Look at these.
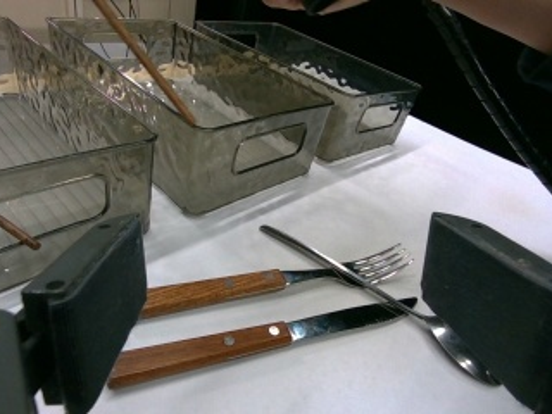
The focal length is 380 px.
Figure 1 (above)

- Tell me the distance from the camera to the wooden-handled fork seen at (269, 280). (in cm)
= 23.8
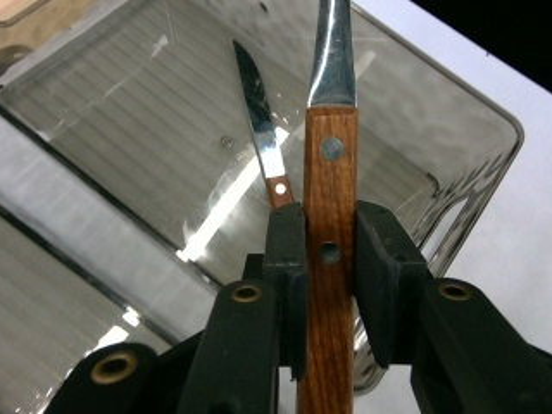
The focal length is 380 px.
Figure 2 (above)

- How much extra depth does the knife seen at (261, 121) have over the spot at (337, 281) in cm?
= 15.7
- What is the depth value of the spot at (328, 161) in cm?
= 8.3
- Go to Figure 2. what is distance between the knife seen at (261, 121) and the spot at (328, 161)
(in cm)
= 17.2
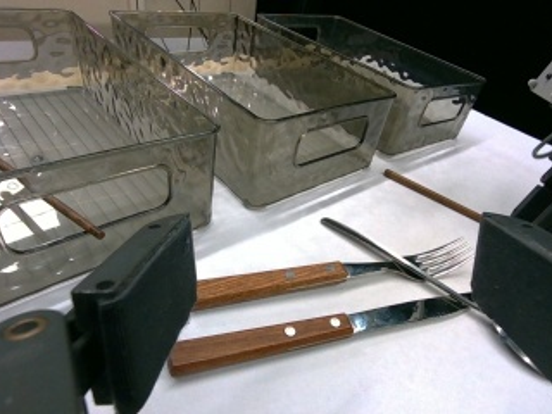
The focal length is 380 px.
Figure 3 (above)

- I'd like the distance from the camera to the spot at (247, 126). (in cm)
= 25.5
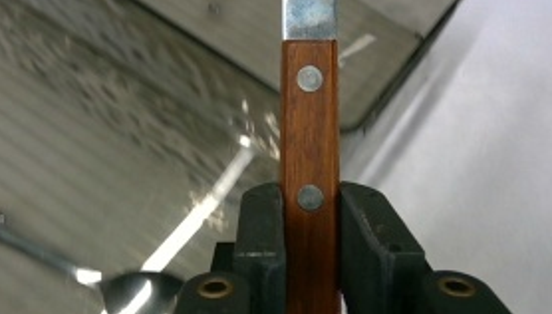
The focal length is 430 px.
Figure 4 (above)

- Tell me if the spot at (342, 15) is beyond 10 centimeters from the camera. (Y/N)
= Y
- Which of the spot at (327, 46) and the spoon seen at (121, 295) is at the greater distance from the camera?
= spoon seen at (121, 295)
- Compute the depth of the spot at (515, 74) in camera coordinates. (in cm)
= 29.5
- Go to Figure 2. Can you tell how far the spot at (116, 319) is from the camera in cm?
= 20.3
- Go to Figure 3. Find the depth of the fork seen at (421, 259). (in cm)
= 27.2
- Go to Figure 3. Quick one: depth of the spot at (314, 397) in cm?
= 18.3
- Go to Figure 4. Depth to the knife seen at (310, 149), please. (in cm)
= 8.9
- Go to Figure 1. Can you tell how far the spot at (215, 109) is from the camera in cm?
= 45.5
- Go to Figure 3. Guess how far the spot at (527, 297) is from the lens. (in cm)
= 7.9
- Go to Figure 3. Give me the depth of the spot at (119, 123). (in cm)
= 35.0
